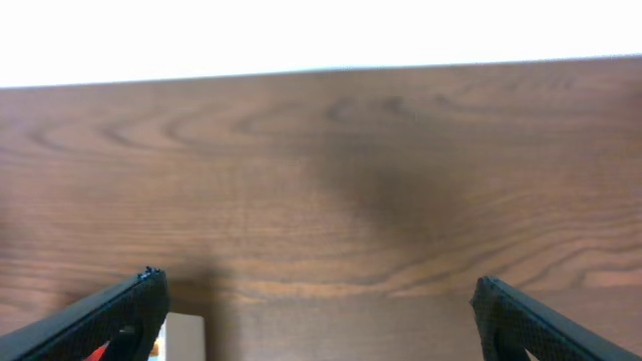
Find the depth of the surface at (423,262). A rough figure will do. About 15 in.
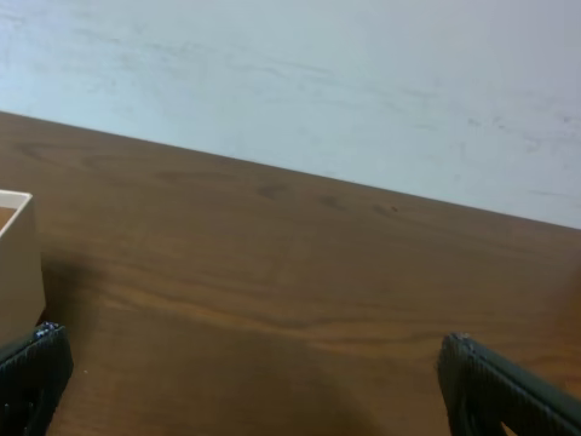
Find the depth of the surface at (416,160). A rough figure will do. About 24 in.
